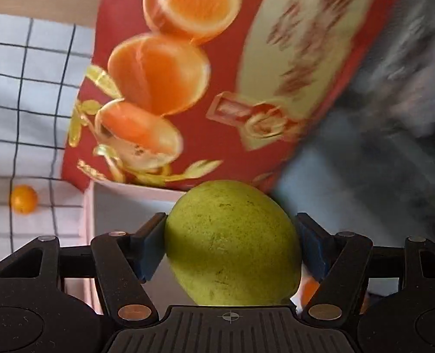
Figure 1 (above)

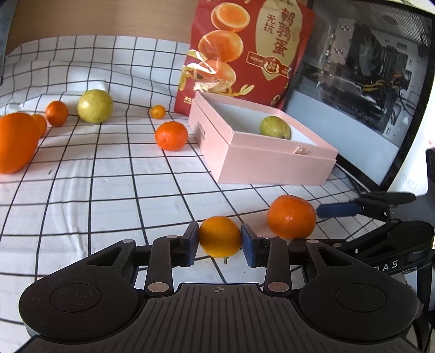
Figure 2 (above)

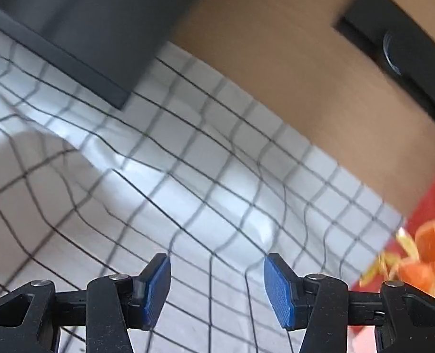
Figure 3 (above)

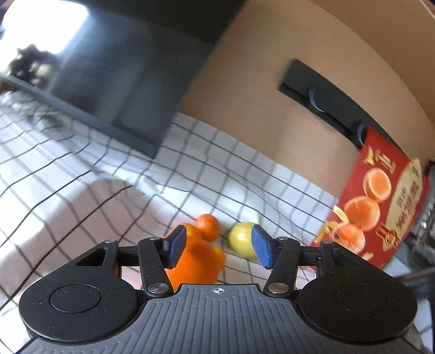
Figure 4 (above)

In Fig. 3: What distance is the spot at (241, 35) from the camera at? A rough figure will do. 42 cm
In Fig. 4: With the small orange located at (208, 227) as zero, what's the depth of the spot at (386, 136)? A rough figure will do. 9 cm
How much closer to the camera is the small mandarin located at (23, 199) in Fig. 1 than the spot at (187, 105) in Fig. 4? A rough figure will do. 12 cm
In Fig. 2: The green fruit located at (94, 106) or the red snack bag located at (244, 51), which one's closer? The green fruit
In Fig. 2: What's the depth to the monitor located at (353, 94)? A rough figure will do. 36 cm
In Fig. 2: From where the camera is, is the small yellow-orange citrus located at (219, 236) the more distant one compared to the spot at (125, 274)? Yes
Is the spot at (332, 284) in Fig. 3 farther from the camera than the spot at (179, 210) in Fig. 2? No
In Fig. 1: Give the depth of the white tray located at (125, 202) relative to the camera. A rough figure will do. 30 cm
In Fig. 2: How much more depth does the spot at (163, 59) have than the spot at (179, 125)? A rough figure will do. 12 cm
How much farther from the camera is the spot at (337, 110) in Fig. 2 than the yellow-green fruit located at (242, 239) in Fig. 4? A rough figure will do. 6 cm
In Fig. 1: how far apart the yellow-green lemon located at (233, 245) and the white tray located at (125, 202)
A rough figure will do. 21 cm
